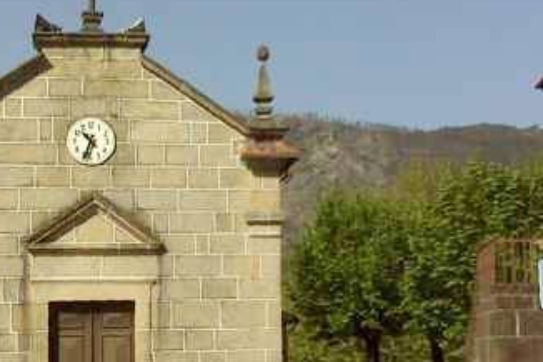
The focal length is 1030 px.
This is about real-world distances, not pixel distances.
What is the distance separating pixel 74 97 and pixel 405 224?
22.2 m

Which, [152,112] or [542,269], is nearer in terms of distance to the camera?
[542,269]

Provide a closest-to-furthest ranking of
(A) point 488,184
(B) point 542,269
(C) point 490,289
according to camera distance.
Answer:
(B) point 542,269 → (C) point 490,289 → (A) point 488,184

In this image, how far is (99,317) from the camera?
19233 millimetres

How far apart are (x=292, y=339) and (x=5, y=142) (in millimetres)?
30859

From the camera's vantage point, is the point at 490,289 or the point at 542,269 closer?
the point at 542,269

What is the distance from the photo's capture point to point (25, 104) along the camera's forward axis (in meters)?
19.5

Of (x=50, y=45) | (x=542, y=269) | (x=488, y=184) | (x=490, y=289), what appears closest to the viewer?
(x=542, y=269)

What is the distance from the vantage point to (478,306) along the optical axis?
57.6 ft

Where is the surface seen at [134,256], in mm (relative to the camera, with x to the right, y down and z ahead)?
(-2587, 1410, 19243)

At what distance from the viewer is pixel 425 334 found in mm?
35254

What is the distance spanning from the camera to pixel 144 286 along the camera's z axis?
19.2 metres

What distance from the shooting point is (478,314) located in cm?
1755

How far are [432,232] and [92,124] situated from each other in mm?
18341

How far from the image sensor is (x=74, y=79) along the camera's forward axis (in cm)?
1974

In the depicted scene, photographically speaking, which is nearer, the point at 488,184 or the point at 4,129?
the point at 4,129

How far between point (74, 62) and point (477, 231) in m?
18.6

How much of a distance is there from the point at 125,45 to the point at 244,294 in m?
5.33

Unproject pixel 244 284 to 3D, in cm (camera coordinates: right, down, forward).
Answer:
(-52, 197, 1953)

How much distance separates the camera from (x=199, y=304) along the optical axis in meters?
19.3

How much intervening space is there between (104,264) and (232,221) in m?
2.58

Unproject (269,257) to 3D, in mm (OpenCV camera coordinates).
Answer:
(-49, 1466, 19624)

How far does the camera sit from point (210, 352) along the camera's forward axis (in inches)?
755
